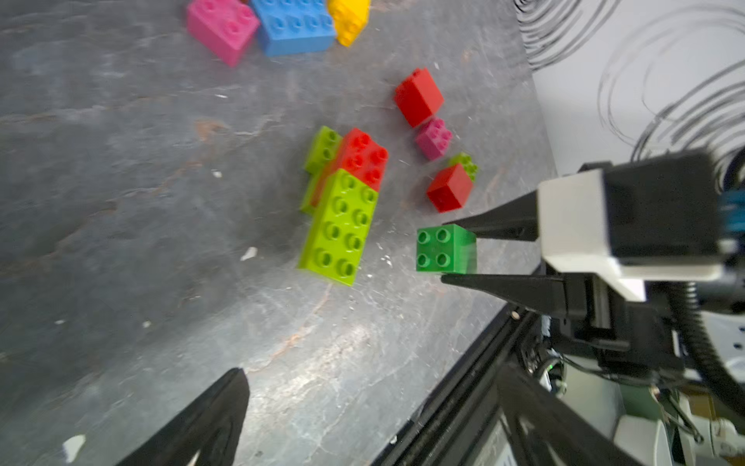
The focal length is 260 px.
Q1. Tell me the end-effector-frame translation to the small lime brick at pixel [466, 163]. Answer in a sentence.
A1. It needs 11.7 cm right, 1.5 cm up and 25.9 cm forward.

Q2. Camera view: the lime two-by-four brick at pixel [340, 225] left or right of the gripper? Tell me briefly.
A2. Easy: left.

Q3. Looking at the image, is the pink brick at pixel [221, 28] situated on the gripper's left or right? Tell me briefly.
A3. Left, as far as I can tell.

Q4. For the fingers to point straight at the yellow brick at pixel [348, 18], how much horizontal and vertical travel is needed? Answer in a sentence.
A4. The move is 1.9 cm left and 14.2 cm up.

Q5. gap between jaw tips and the tilted red brick at pixel [418, 96]? Tell me briefly.
A5. 25.7 cm, roughly.

Q6. Need depth of the yellow brick at pixel [348, 18] from the camera. Tell me briefly.
A6. Looks like 22.9 cm.

Q7. I need the offset from my fingertips to the red two-by-two brick at pixel [365, 159] along my own left/right, up/down and forward/back axes. Tell me briefly.
A7. 0.3 cm left, 4.9 cm up and 11.9 cm forward.

